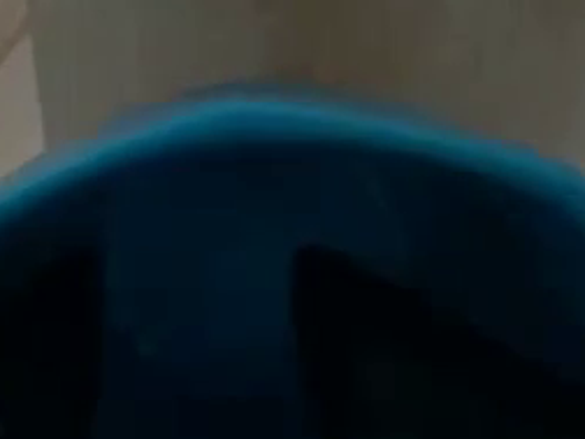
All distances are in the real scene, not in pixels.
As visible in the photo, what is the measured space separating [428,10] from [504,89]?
0.02 m

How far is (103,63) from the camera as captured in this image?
5.96 inches

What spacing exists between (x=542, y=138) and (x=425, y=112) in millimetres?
24

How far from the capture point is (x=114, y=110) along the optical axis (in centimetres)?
15.4

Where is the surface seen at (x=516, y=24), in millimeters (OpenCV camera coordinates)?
(44, -39, 159)

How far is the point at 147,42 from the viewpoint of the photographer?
0.15 meters

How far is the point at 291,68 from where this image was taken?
156mm

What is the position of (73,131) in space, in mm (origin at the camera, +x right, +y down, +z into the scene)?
(-47, -19, 155)

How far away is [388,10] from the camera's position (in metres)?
0.15

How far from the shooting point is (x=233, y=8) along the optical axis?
0.496 feet

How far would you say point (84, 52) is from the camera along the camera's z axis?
15.0 centimetres

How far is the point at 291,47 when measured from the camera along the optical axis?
0.15 metres

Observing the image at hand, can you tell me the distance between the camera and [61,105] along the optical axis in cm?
15.3

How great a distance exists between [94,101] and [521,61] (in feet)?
0.29

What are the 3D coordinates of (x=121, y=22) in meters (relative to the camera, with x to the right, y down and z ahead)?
(-0.035, -0.041, 0.149)
